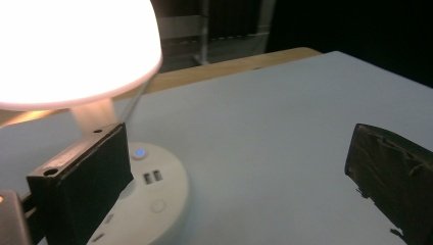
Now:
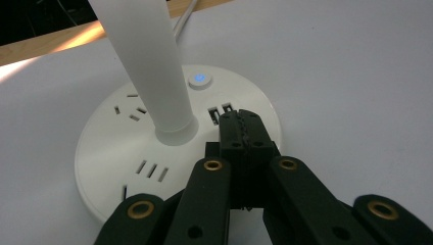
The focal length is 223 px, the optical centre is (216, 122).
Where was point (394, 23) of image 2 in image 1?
[276, 112]
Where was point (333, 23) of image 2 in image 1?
[239, 110]
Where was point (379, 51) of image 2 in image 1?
[264, 131]
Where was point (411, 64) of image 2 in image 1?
[280, 140]
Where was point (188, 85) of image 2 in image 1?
[131, 157]
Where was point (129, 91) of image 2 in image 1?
hidden
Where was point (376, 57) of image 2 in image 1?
[261, 135]
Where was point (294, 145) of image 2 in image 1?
[202, 196]
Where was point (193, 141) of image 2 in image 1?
[132, 196]
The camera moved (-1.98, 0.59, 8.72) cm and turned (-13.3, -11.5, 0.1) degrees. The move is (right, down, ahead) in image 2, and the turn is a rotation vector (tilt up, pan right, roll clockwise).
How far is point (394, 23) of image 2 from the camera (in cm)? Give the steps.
In image 1: (276, 112)
Lens distortion: small
With the camera's turn undone = (276, 112) rotated by (13.3, 11.5, -0.1) degrees = (331, 55)
Shift in x = 331 - 394 = -63 px
Pixels from centre = 331 - 216 = 115 px
Depth = (focal length * move right - pixels from centre * move ahead) / shift = (223 * (-1.98) - 115 * 8.72) / (-63) = (-441.54 - 1002.8) / (-63) = -1444.34 / (-63) = 22.9 cm
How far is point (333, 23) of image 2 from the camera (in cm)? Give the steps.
In image 1: (239, 110)
Lens distortion: small
With the camera's turn undone = (239, 110) rotated by (13.3, 11.5, -0.1) degrees = (288, 54)
Shift in x = 288 - 333 = -45 px
Pixels from centre = 288 - 216 = 72 px
Depth = (focal length * move right - pixels from centre * move ahead) / shift = (223 * (-1.98) - 72 * 8.72) / (-45) = (-441.54 - 627.84) / (-45) = -1069.38 / (-45) = 23.8 cm
